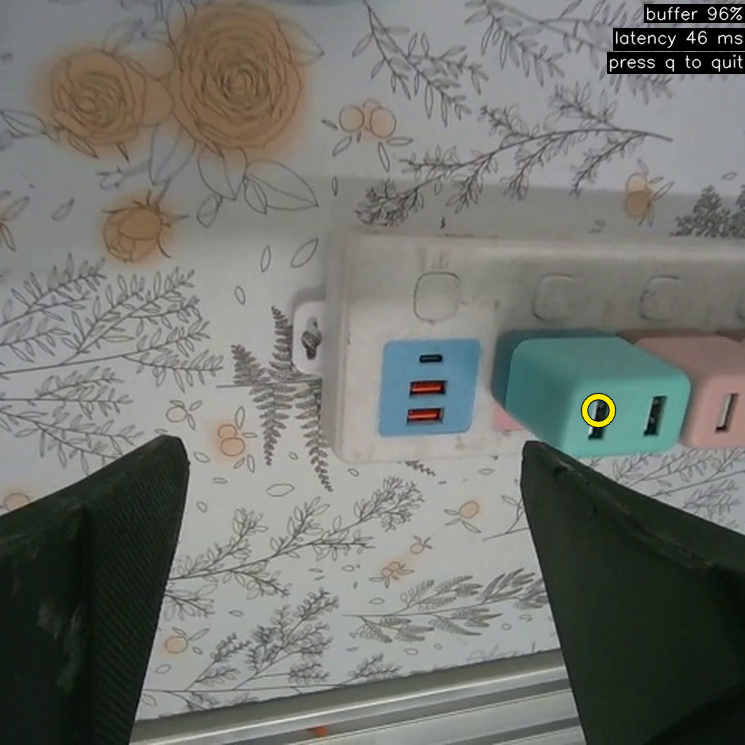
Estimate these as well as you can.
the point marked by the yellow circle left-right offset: 0.07 meters right
